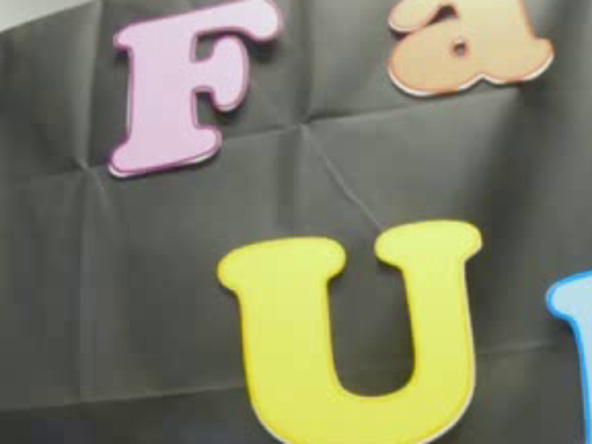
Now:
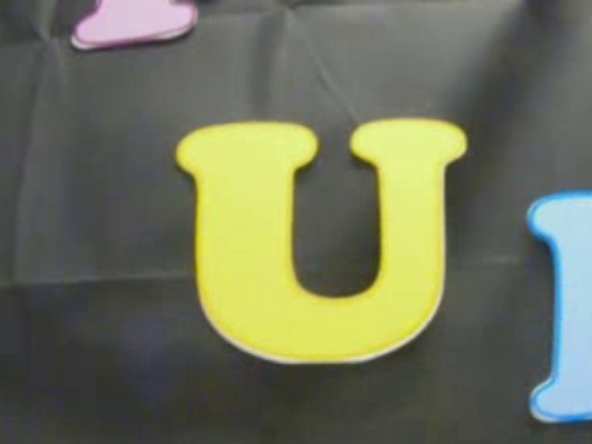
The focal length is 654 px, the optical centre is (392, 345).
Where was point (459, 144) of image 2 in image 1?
[475, 240]
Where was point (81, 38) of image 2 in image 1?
[117, 166]
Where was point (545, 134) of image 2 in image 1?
[554, 219]
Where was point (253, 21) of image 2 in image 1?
[273, 139]
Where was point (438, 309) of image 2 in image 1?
[473, 396]
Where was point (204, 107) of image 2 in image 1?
[237, 225]
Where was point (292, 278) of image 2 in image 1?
[336, 381]
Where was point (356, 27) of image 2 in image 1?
[367, 136]
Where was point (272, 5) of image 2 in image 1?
[287, 121]
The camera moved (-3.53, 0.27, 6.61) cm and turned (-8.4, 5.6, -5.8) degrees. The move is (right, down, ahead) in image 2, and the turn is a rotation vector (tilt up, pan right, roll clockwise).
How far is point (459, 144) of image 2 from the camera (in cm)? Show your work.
Same point in image 1: (475, 240)
Lens distortion: too large to triangulate
Depth by eye ≈ 81.9 cm
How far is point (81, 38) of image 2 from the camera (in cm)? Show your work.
Same point in image 1: (117, 166)
Lens distortion: too large to triangulate
Depth by eye ≈ 81.8 cm
